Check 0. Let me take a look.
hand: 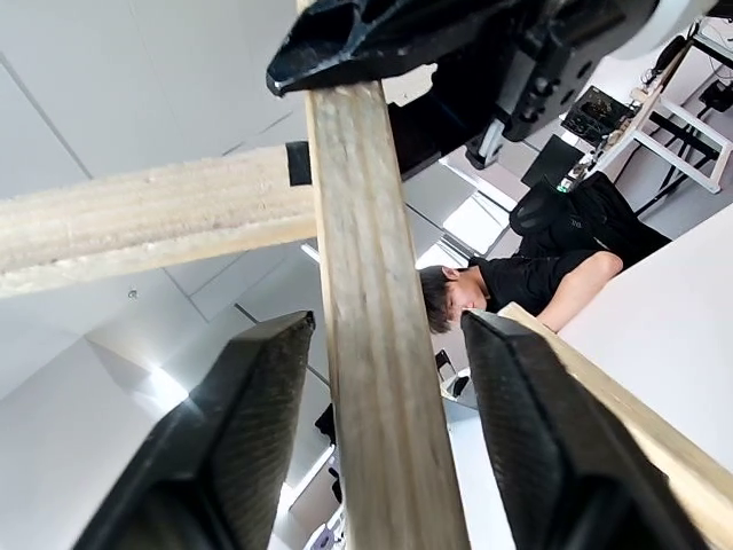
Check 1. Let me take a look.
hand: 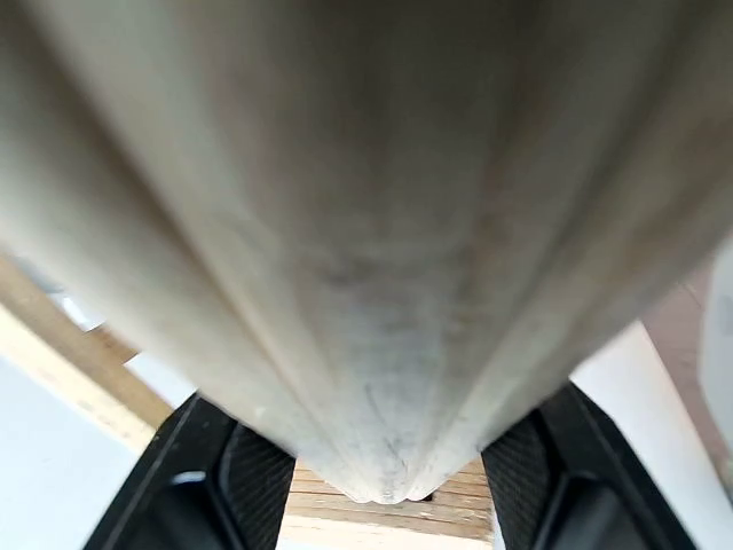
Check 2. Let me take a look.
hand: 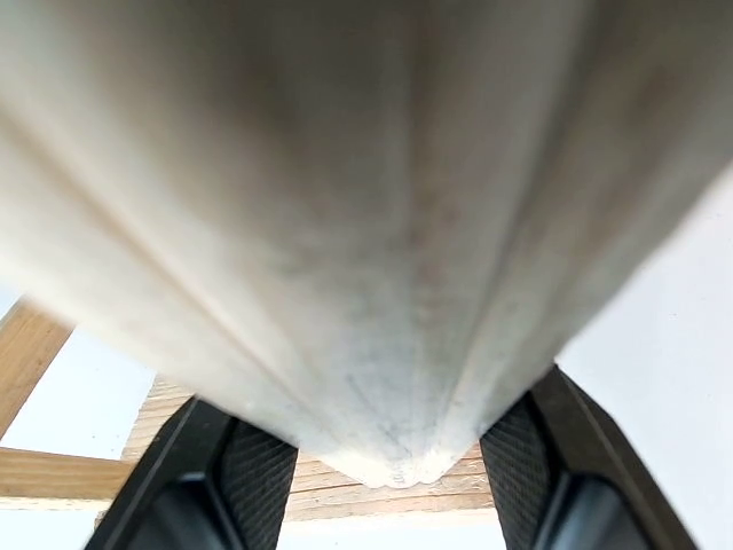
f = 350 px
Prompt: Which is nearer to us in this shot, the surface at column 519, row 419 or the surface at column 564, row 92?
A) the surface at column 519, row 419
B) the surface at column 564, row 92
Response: B) the surface at column 564, row 92

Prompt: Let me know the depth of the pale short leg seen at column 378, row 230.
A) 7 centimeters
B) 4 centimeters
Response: B) 4 centimeters

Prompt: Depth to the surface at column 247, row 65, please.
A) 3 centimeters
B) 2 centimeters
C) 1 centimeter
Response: A) 3 centimeters

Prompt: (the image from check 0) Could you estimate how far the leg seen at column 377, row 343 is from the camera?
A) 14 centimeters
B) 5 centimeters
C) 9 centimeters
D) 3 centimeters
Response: C) 9 centimeters

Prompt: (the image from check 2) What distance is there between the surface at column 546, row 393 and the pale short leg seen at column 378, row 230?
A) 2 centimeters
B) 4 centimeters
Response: B) 4 centimeters

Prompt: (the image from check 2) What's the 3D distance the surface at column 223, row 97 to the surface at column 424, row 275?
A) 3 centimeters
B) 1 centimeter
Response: A) 3 centimeters

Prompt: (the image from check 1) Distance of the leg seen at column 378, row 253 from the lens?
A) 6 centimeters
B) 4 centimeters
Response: B) 4 centimeters

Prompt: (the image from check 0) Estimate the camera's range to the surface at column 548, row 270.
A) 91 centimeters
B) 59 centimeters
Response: A) 91 centimeters

